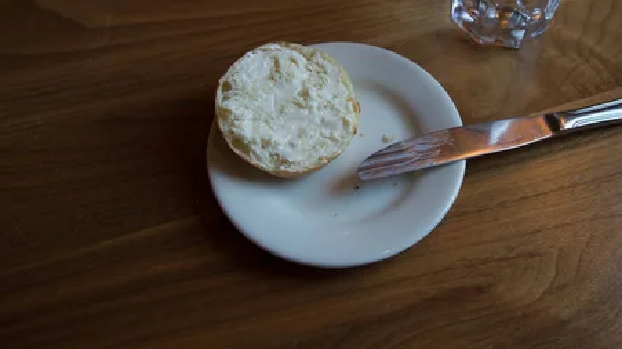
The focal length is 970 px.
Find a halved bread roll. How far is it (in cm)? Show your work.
Location: (287, 108)
Endpoints: (215, 94), (357, 123)
Span in pixels = √((357 − 215)² + (123 − 94)²) = 145 px
Real span ≈ 8.3 cm
Depth = focal length × real span / span in pixels = 970 × 8.3 / 145 = 55.5 cm
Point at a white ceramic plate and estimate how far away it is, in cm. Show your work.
Location: (337, 189)
Endpoints: (254, 242), (450, 101)
Span in pixels = √((450 − 254)² + (242 − 101)²) = 241 px
Real span ≈ 13.3 cm
Depth = focal length × real span / span in pixels = 970 × 13.3 / 241 = 53.5 cm
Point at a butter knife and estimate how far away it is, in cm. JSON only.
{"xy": [526, 131], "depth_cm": 57.6}
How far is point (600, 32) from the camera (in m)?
0.663
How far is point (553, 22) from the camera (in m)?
0.667
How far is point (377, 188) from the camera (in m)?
0.545
